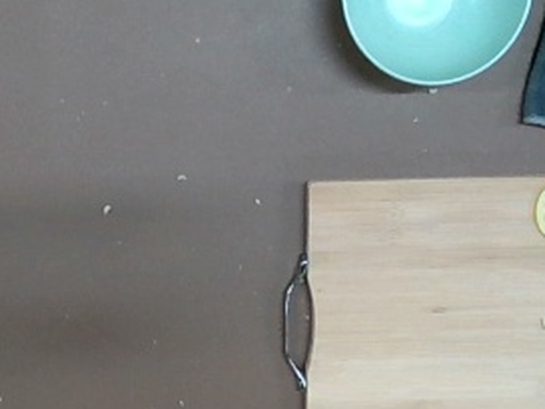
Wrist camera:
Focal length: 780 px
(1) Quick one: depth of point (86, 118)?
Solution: approx. 606mm
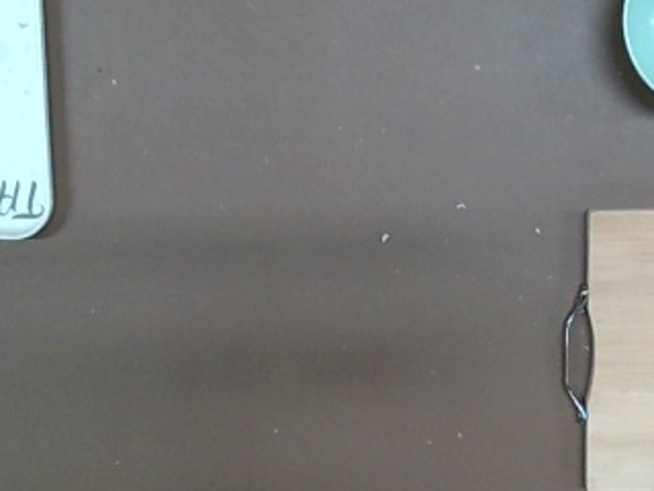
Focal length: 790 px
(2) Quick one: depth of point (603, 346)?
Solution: approx. 605mm
